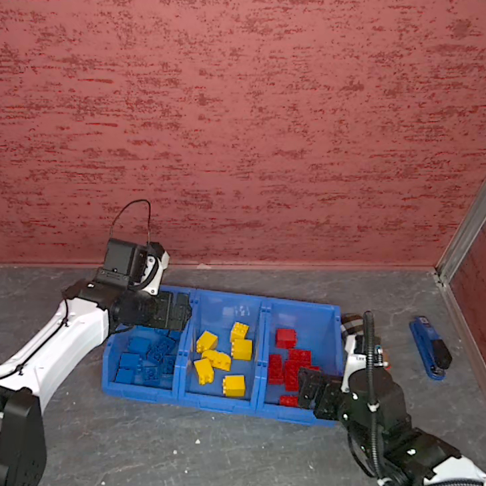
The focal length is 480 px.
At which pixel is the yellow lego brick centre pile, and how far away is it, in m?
(241, 348), 1.049 m
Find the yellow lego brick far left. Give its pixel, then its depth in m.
(218, 360), 1.040 m
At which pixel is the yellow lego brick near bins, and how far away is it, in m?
(239, 339), 1.067 m
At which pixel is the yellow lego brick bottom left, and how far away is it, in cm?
(233, 385), 98.9 cm
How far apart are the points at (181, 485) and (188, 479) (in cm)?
1.7
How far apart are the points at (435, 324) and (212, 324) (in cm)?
52.0
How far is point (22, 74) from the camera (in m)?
0.892
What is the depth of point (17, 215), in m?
1.154
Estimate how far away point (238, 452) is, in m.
0.932
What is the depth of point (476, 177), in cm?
106.2
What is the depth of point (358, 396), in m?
0.637
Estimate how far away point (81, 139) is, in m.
0.985
